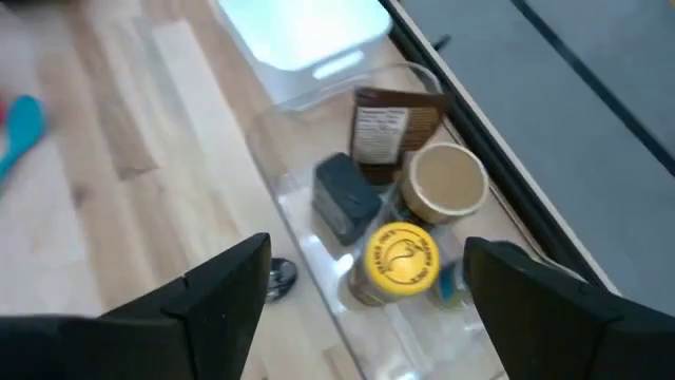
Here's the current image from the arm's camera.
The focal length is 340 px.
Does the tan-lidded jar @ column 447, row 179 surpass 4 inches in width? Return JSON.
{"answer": false}

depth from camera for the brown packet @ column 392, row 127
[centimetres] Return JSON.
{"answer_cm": 28.6}

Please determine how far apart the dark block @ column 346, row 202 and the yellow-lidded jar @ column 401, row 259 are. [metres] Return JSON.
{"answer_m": 0.066}

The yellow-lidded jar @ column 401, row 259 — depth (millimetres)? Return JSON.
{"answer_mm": 224}

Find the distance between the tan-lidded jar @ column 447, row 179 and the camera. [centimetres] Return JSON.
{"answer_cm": 25.0}

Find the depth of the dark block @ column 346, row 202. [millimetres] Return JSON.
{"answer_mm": 267}

